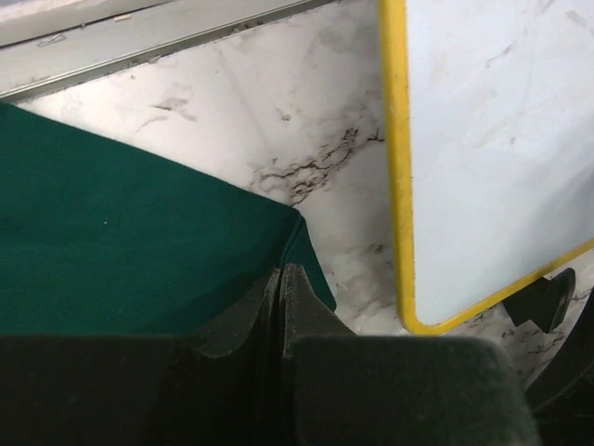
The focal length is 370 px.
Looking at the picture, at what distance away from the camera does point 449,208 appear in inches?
4.90

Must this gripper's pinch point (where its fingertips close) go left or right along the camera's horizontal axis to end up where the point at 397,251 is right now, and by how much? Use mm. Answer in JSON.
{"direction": "right", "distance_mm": 40}

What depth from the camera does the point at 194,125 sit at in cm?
16.4

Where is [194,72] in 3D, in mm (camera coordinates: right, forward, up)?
(-49, 167, 72)

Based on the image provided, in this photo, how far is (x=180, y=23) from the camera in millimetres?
170

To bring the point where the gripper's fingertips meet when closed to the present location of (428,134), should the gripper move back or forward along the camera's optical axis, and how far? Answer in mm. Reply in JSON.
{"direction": "back", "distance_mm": 41}

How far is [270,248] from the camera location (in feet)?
0.538

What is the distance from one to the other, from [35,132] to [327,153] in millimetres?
124

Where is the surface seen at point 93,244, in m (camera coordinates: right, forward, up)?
(-0.083, 0.145, -0.007)

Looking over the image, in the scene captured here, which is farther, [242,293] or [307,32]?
[307,32]

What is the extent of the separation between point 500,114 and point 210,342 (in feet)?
0.366

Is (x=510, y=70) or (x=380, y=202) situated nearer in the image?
(x=510, y=70)

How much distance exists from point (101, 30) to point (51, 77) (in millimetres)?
31

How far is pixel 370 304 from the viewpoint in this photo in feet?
0.567

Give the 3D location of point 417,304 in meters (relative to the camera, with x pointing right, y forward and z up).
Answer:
(0.044, 0.137, -0.029)

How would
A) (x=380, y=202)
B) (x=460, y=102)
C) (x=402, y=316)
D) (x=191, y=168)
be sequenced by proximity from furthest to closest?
(x=380, y=202) > (x=191, y=168) > (x=402, y=316) > (x=460, y=102)

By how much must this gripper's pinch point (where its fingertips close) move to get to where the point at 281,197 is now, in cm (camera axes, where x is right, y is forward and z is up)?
(-0.2, 2.1, 3.3)

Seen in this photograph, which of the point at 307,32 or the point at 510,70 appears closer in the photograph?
the point at 510,70

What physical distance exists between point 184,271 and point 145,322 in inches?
1.00

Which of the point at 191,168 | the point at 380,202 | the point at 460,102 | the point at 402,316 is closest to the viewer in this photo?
the point at 460,102

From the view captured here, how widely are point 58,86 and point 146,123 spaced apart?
0.127ft

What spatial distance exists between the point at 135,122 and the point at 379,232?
0.123m

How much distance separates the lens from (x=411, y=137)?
0.105 m

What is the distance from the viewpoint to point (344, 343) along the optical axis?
33 mm

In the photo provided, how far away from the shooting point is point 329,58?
0.610ft

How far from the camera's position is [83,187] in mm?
146

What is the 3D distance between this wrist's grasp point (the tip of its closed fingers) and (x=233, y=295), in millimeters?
26
